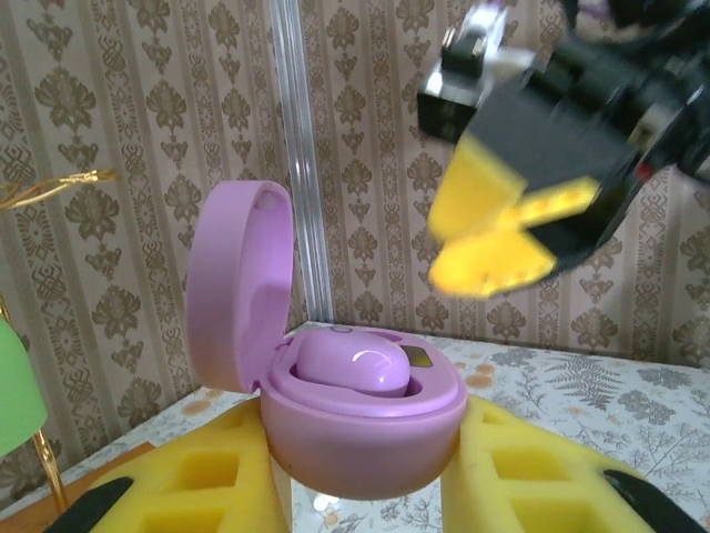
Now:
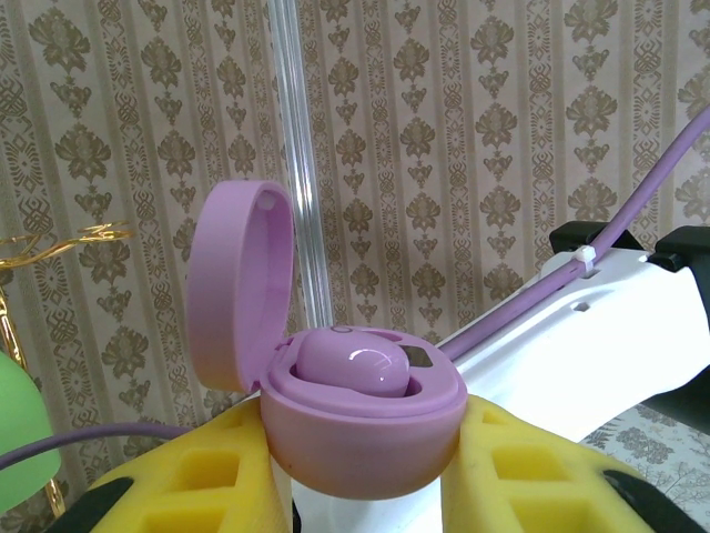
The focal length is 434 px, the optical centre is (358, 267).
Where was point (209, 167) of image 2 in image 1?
[201, 121]
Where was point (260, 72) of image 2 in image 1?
[254, 22]
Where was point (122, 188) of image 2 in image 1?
[109, 139]
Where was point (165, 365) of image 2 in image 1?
[159, 326]
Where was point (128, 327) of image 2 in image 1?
[118, 286]
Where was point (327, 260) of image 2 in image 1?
[325, 223]
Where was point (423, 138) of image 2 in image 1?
hidden
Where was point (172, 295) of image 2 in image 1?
[164, 255]
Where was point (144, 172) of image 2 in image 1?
[133, 124]
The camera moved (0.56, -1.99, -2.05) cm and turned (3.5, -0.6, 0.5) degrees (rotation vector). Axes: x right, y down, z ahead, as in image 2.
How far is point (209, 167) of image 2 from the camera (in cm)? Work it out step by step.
Match in image 1: (201, 121)
Lens distortion: small
Without the rotation = (201, 121) rotated by (-3.5, 0.6, -0.5) degrees = (208, 152)
Parallax in y = 152 − 167 = -15 px
Pixels from centre = 152 − 267 = -115 px
Depth = (focal length × move down − pixels from centre × move ahead) ÷ parallax = (434 × (-1.99) − (-115) × (-2.05)) ÷ (-15) = (-863.66 − 235.75) ÷ (-15) = -1099.41 ÷ (-15) = 73.3 cm
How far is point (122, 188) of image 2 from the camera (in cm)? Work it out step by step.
Match in image 1: (109, 139)
Lens distortion: small
Without the rotation = (109, 139) rotated by (-3.5, 0.6, -0.5) degrees = (118, 170)
Parallax in y = 170 − 188 = -18 px
Pixels from centre = 170 − 267 = -97 px
Depth = (focal length × move down − pixels from centre × move ahead) ÷ parallax = (434 × (-1.99) − (-97) × (-2.05)) ÷ (-18) = (-863.66 − 198.85) ÷ (-18) = -1062.51 ÷ (-18) = 59.0 cm
